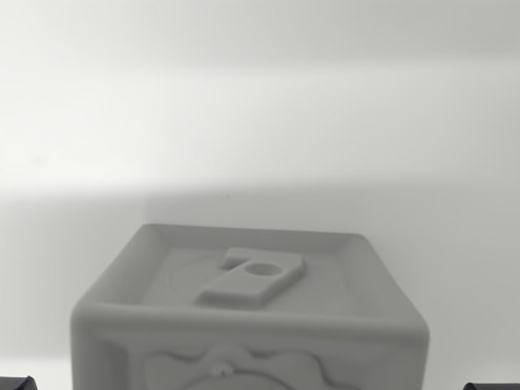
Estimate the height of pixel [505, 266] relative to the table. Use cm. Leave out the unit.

0.0

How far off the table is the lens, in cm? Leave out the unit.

12.4

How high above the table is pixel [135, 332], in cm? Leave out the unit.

5.0

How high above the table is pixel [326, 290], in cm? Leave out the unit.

3.0

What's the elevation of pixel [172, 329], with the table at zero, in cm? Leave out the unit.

4.9

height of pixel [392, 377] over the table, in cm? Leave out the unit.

5.0

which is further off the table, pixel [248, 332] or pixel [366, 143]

pixel [248, 332]

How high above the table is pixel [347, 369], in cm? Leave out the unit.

4.9

